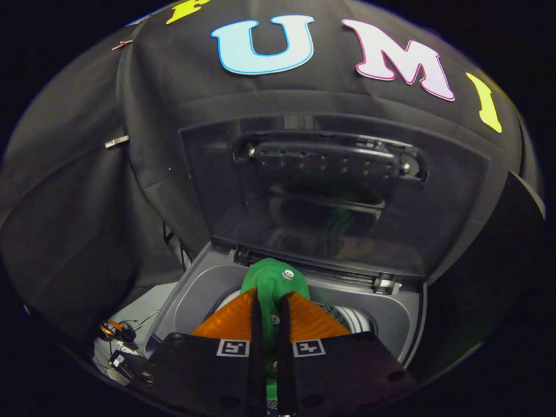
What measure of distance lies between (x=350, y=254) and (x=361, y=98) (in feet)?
1.539

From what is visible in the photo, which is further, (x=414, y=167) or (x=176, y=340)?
(x=414, y=167)

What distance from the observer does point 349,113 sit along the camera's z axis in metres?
0.434

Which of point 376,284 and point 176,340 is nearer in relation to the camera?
point 176,340

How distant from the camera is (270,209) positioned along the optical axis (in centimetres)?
22.7

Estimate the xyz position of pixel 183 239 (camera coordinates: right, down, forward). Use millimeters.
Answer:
(-536, 197, 969)

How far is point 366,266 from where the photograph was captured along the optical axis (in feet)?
0.725

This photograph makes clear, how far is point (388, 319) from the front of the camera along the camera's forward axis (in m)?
0.193

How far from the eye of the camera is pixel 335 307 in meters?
0.244

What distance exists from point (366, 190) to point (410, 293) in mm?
191

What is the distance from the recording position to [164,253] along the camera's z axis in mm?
934

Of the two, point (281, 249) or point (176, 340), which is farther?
point (281, 249)

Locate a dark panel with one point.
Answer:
(520, 214)

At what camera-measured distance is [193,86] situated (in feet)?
1.487

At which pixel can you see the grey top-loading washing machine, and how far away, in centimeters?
(198, 289), 23.8 centimeters

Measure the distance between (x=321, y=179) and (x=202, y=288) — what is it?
0.237 metres

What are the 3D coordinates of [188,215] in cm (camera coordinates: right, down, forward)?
(-45.3, 3.9, 88.7)

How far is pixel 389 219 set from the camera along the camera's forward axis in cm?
16.9

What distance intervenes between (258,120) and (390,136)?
12.5cm
